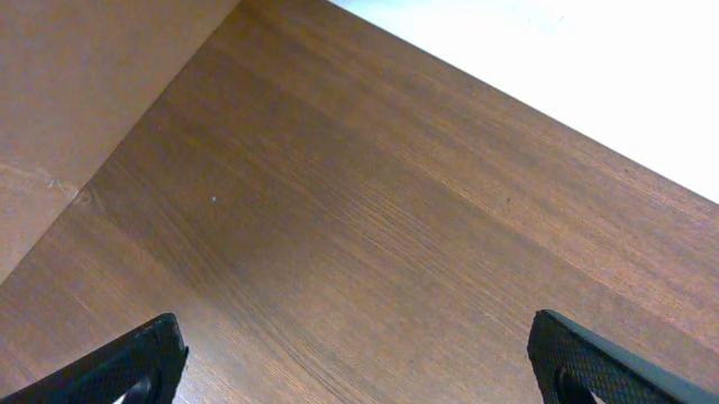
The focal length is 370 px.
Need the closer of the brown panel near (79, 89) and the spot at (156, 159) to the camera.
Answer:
the brown panel near (79, 89)
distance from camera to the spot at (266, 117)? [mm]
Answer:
493 mm
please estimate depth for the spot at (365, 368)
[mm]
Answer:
403 mm
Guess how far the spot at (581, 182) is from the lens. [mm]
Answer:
430 mm
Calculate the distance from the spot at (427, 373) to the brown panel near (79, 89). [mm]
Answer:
514 mm
